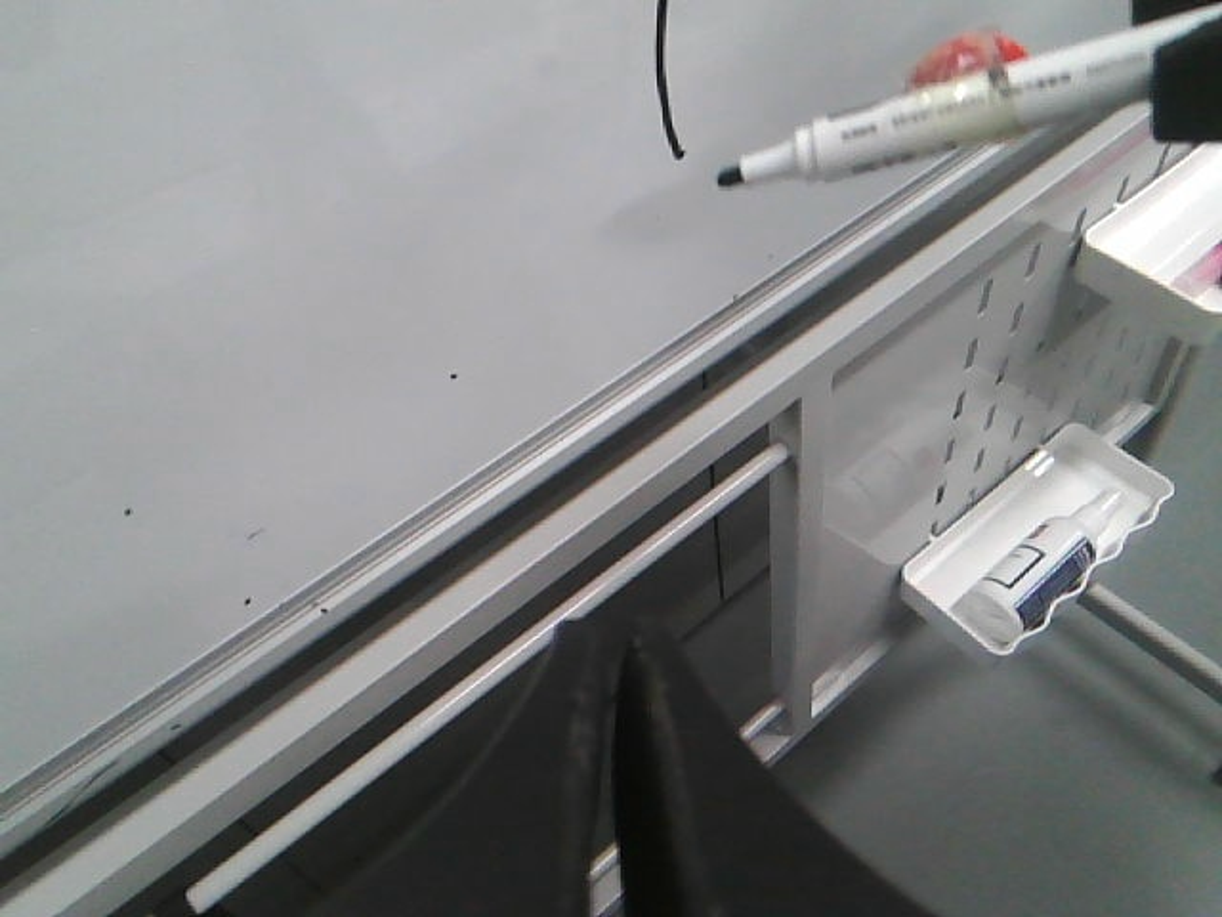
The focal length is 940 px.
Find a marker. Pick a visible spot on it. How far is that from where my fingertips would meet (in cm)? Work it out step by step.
Where the fingertips would meet: pixel (608, 687), depth ≈ 11.6 cm
Marker: pixel (986, 106), depth ≈ 20.5 cm
Forward = object depth − fingertip depth = 20.5 − 11.6 = 8.9 cm
Right of the fingertips ≈ 8.1 cm
Down from the fingertips ≈ -10.1 cm
Distance = √(forward² + right² + down²) = √(8.9² + 8.1² + (-10.1)²) = 15.7 cm
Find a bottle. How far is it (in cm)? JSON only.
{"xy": [1051, 562], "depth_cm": 61.9}
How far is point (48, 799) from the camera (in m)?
0.257
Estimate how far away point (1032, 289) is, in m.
0.531
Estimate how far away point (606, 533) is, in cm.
36.1
